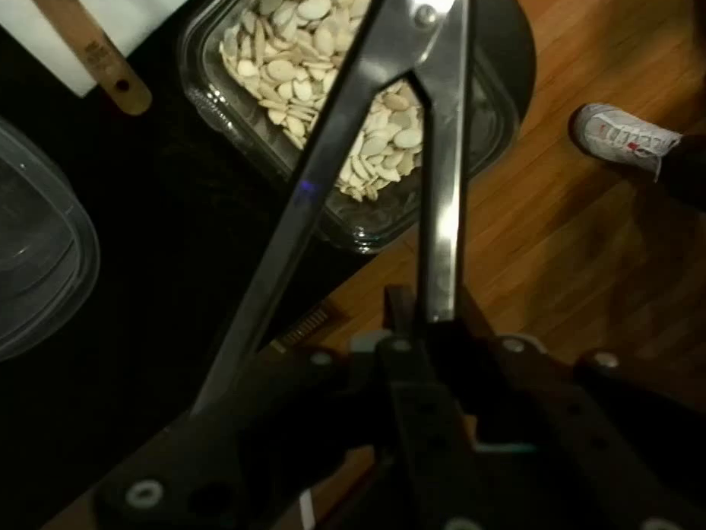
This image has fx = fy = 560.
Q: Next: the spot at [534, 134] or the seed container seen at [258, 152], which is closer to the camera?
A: The seed container seen at [258, 152]
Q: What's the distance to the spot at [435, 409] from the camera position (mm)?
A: 98 mm
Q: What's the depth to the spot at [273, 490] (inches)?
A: 4.0 in
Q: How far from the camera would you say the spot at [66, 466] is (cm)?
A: 50.5 cm
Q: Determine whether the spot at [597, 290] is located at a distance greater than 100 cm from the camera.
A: Yep
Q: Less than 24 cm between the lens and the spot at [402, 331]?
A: Yep
